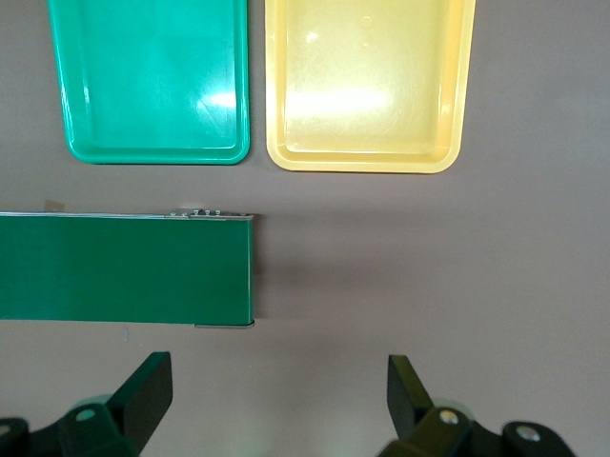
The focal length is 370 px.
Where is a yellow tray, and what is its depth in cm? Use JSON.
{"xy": [367, 86], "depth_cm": 51.1}
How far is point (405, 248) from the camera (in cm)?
56.2
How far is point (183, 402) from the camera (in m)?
0.622
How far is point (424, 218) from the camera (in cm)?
55.2
